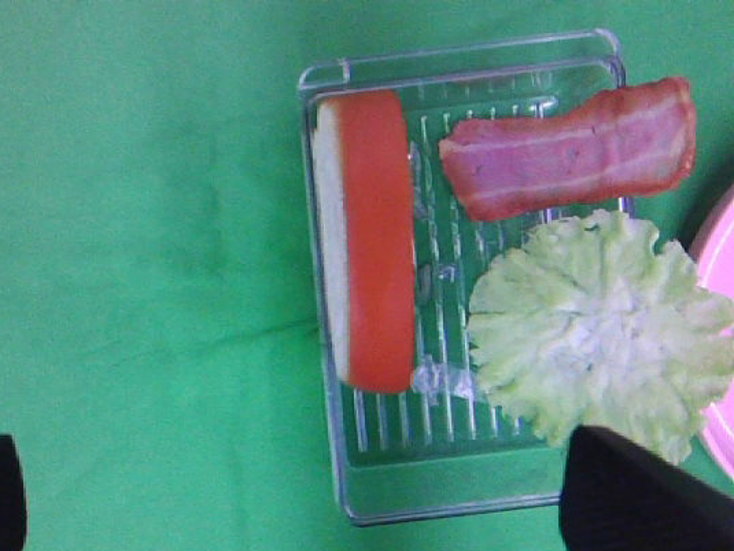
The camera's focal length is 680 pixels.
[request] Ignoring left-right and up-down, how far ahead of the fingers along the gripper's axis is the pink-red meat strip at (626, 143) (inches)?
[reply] About 7.1 in.
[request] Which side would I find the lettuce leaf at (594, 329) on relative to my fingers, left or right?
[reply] Right.
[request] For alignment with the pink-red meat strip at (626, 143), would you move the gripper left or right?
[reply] Right.
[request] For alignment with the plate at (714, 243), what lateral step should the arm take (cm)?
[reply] Right: 19.2 cm.
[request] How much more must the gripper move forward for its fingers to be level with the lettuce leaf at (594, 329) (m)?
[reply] About 0.175 m.
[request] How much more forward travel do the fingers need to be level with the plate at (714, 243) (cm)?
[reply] About 19.2 cm.
